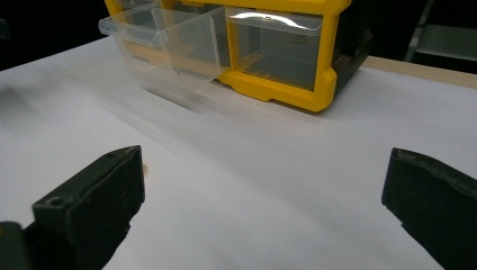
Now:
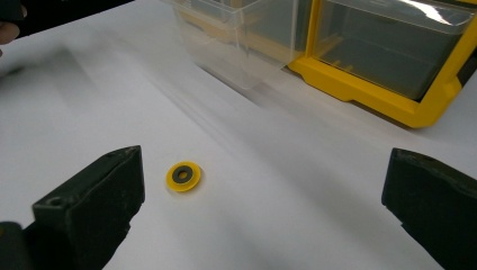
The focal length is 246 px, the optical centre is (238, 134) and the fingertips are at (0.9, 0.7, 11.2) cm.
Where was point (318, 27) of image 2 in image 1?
[237, 46]
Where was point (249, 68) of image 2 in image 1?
[183, 84]
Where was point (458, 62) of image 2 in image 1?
[326, 56]
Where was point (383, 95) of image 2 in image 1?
[291, 90]
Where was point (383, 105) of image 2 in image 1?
[292, 98]
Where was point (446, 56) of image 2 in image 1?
[317, 54]
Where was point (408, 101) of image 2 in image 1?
[307, 92]
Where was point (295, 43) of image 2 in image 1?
[220, 60]
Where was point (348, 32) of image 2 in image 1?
[266, 50]
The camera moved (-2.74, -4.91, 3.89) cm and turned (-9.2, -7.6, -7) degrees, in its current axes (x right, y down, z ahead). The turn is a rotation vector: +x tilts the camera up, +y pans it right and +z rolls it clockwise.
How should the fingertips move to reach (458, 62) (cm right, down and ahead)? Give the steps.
Match in image 1: (326, 56)
Lens distortion: small
Without the rotation = (326, 56) rotated by (9.2, 7.6, 7) degrees = (385, 18)
Disparity in x = 385 − 458 = -73 px
Pixels from centre = 385 − 238 = 147 px
Depth = (focal length × move right − pixels from centre × move ahead) / disparity = (246 × (-2.74) − 147 × 3.89) / (-73) = (-674.04 − 571.83) / (-73) = -1245.87 / (-73) = 17.1 cm
Right of the camera ≈ 15.5 cm
Down from the camera ≈ -5.1 cm
From the fingertips = (right, down, depth) − fingertips = (15.5, -5.1, 17.1) − (0.9, 0.7, 11.2) = (14.6, -5.8, 5.9) cm
Would closing now pinch that exact spot? no
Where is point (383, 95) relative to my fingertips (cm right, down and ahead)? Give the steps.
Match in image 1: (291, 90)
Lens distortion: small
Without the rotation = (291, 90) rotated by (9.2, 7.6, 7) degrees = (337, 55)
Disparity in x = 337 − 383 = -46 px
Pixels from centre = 337 − 238 = 99 px
Depth = (focal length × move right − pixels from centre × move ahead) / disparity = (246 × (-2.74) − 99 × 3.89) / (-46) = (-674.04 − 385.11) / (-46) = -1059.15 / (-46) = 23.0 cm
Right of the camera ≈ 13.7 cm
Down from the camera ≈ -3.8 cm
From the fingertips = (right, down, depth) − fingertips = (13.7, -3.8, 23.0) − (0.9, 0.7, 11.2) = (12.8, -4.5, 11.8) cm
Would closing now pinch that exact spot? no
